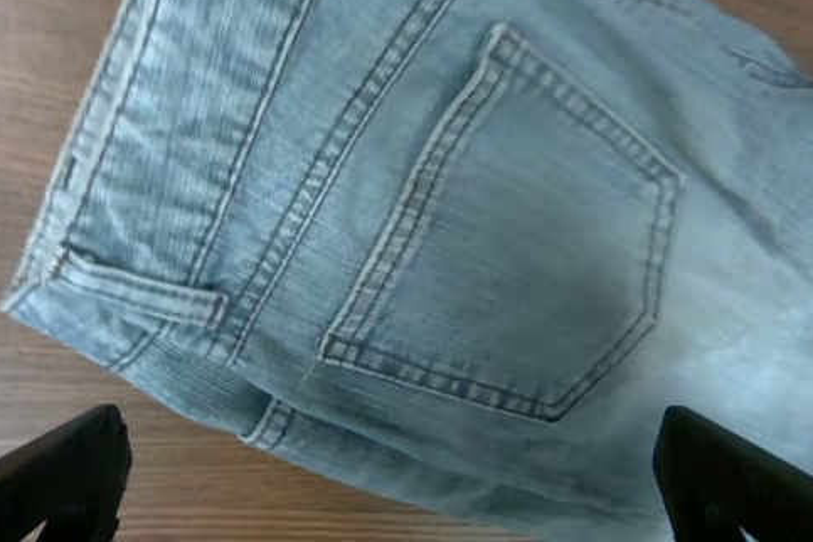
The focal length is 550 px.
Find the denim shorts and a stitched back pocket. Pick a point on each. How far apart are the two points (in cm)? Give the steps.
Denim shorts: pixel (472, 211), depth ≈ 20.4 cm
Stitched back pocket: pixel (502, 303), depth ≈ 21.4 cm
Difference across the image ≈ 3.8 cm
Depth difference = 21.4 - 20.4 = 1.0 cm
Total distance = √(difference across the image² + depth difference²) = √(3.8² + 1.0²) = 3.9 cm
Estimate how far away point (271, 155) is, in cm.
17.2
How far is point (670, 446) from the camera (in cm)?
9.1
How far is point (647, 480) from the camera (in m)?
0.267
